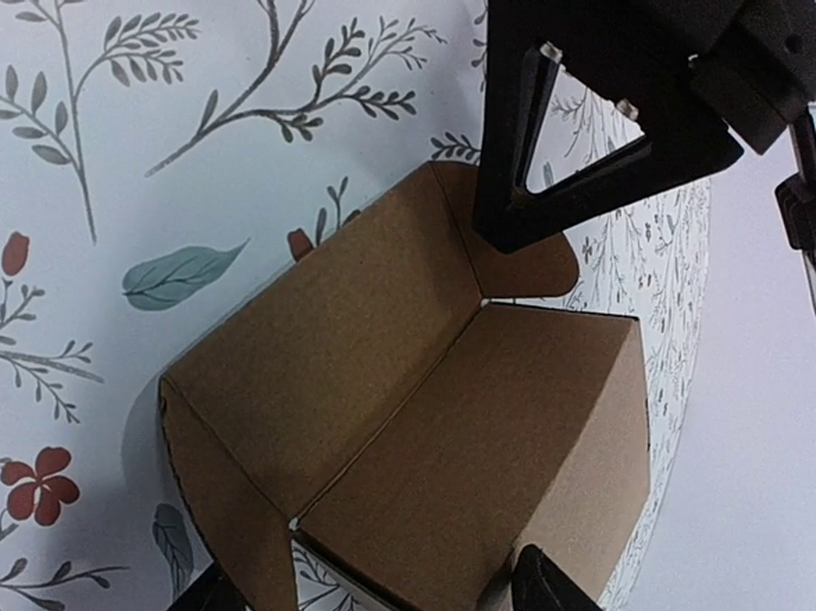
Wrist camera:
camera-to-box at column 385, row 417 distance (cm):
13.9
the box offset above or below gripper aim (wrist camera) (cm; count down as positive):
-0.6
